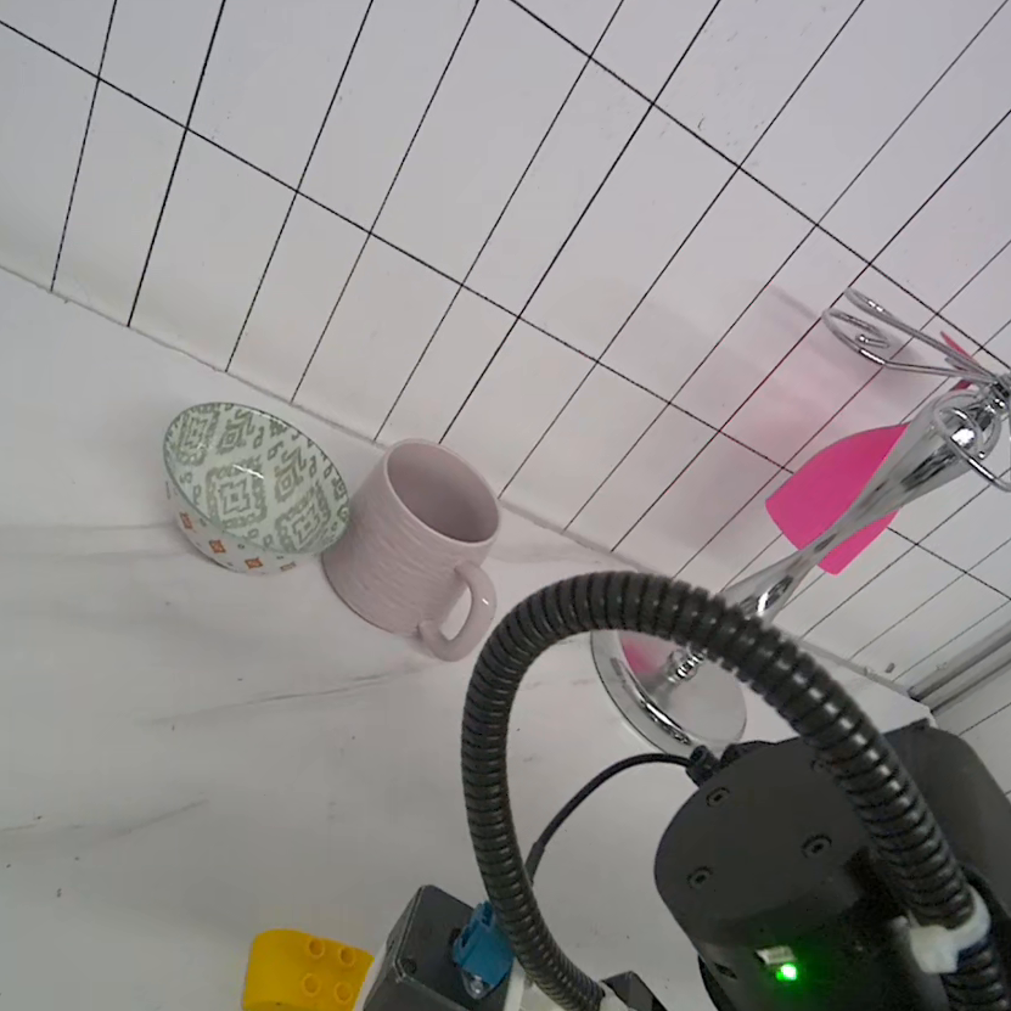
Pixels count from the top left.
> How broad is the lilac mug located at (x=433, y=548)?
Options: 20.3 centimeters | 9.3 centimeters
9.3 centimeters
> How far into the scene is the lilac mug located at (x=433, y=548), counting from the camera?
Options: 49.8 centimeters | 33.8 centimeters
49.8 centimeters
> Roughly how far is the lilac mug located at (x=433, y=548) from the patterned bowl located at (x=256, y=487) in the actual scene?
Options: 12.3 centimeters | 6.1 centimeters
12.3 centimeters
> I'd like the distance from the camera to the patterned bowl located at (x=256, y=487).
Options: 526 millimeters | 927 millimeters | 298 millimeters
526 millimeters
